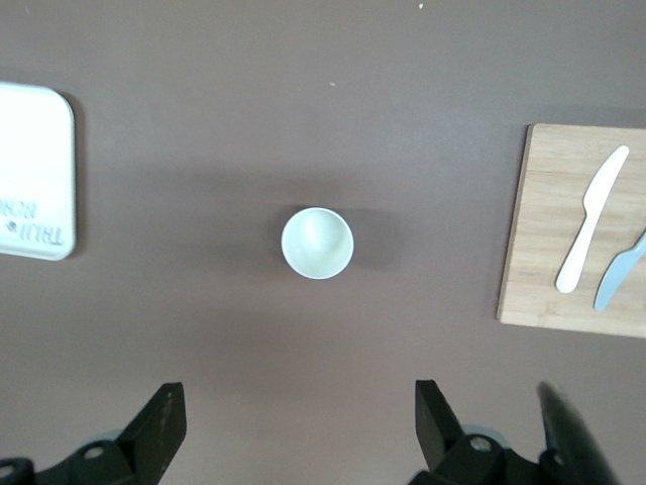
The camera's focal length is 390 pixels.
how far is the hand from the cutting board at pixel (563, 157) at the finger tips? about 16.5 inches
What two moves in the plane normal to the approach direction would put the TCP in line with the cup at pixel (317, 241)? 0.2 inches to the right and 1.0 inches up
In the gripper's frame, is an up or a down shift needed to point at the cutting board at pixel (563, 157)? up
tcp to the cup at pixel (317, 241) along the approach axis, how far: about 12.3 inches
